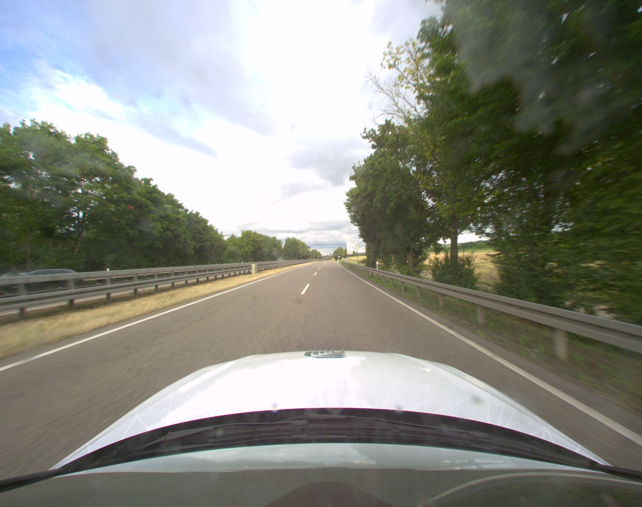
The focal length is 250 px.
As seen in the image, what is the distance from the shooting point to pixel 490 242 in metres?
8.88

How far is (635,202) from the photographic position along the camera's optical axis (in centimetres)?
423

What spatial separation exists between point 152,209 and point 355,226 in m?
24.5

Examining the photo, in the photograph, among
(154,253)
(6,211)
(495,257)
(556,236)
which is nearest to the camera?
(556,236)

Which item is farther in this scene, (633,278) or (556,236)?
(556,236)

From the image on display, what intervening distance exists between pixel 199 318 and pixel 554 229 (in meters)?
9.29

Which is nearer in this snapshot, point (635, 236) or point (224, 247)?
point (635, 236)

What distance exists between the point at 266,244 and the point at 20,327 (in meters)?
67.7

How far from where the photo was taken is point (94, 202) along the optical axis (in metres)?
18.6

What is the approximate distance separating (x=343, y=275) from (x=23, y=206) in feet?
78.0

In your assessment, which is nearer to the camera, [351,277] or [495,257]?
[495,257]

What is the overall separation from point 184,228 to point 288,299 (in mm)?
27106

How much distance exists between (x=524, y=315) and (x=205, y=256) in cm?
4605

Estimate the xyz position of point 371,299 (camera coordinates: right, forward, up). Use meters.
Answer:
(1.84, 9.02, -1.65)

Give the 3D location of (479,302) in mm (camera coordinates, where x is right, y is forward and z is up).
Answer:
(3684, 5798, -1134)

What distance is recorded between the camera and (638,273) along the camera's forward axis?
434 cm

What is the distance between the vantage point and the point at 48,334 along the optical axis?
4937 mm

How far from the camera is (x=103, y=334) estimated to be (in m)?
5.07

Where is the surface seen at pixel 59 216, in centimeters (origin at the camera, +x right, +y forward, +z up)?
(-2154, 2063, 296)

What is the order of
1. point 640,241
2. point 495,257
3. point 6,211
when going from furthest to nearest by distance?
point 6,211, point 495,257, point 640,241

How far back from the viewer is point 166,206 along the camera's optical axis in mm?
28817

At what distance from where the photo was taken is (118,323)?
5.89 meters

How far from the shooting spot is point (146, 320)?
20.0 feet
